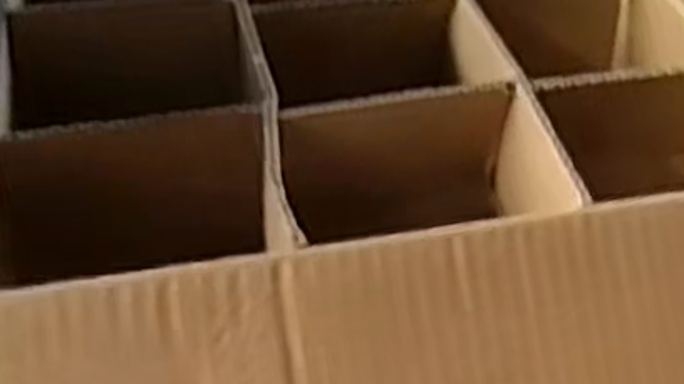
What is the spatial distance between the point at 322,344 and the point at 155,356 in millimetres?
56

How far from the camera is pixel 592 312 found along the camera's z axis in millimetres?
411

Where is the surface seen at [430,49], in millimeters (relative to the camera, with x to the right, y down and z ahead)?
(49, -79, 609)

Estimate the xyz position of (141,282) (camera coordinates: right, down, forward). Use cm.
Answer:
(-6.7, 3.1, 38.9)

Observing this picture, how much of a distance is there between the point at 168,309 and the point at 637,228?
17.6 cm

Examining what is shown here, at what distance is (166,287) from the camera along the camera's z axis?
0.389 meters

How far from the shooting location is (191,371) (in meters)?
0.388

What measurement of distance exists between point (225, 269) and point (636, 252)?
15.4 centimetres

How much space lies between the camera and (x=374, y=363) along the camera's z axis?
0.396 meters

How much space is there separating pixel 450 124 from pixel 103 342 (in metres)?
0.197

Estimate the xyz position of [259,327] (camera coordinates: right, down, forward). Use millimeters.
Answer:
(-28, 47, 391)

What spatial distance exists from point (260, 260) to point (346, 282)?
1.22 inches

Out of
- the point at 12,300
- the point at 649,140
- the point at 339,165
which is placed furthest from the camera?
the point at 649,140

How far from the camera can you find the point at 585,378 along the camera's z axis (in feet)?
1.342

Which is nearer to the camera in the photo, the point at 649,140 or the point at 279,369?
the point at 279,369

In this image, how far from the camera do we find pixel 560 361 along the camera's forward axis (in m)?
0.408

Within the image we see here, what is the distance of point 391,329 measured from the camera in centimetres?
39.8

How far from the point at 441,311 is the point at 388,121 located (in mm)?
125

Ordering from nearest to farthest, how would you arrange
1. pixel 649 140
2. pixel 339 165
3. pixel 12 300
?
pixel 12 300 < pixel 339 165 < pixel 649 140

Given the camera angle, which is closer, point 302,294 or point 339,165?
point 302,294

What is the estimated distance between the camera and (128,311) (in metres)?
0.386

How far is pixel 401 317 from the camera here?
399 mm

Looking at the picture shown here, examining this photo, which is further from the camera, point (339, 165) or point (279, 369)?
point (339, 165)
